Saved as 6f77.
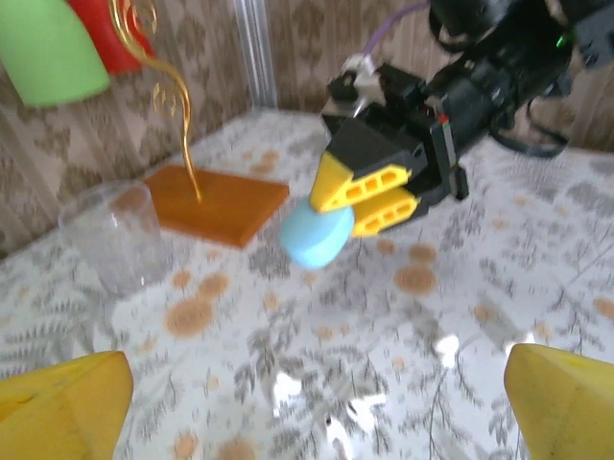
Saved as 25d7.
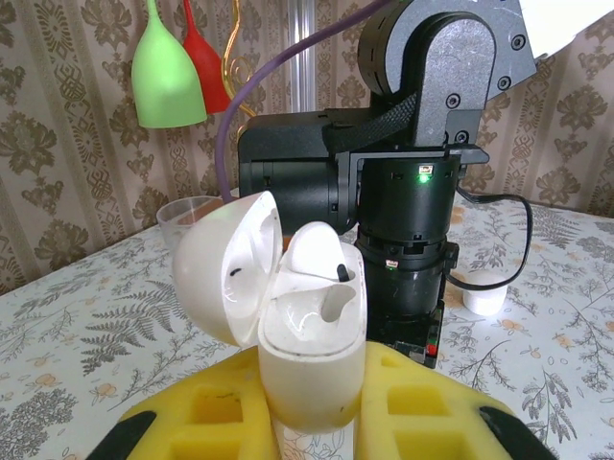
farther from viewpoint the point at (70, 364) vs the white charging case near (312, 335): the point at (70, 364)
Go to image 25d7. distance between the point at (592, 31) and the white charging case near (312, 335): 28.9 inches
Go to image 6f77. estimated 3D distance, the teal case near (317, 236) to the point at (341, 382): 4.9 inches
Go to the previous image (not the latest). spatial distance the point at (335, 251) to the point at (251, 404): 5.3 inches
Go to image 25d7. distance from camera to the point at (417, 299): 9.0 inches
